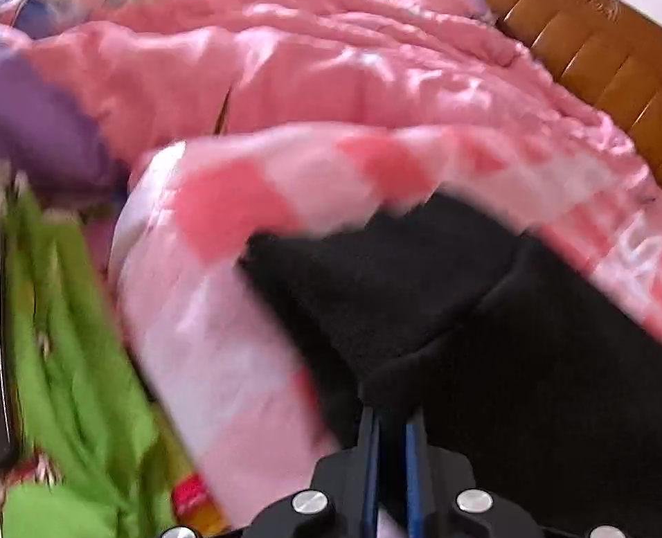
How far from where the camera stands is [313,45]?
45.2 cm

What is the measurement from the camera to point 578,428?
147 millimetres

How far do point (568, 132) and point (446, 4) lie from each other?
78.3 cm

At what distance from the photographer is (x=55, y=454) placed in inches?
5.74

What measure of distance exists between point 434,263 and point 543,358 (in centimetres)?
6.1

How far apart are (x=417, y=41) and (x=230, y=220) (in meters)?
0.89

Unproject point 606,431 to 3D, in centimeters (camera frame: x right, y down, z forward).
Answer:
(12.0, 7.0, 14.9)

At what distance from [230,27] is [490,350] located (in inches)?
22.43

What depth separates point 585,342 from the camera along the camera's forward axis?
6.87 inches

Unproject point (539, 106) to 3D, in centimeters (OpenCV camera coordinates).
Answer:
(49.3, -41.6, 90.6)

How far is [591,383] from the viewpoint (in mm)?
162

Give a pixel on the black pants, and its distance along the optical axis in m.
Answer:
(536, 386), 0.151 m

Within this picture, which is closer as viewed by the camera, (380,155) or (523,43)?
(380,155)

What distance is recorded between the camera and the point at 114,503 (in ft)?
0.45

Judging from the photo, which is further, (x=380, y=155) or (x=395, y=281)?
(x=380, y=155)

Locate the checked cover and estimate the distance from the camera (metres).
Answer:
(231, 303), 0.171 metres

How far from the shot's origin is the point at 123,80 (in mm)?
323

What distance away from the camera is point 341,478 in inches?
3.27
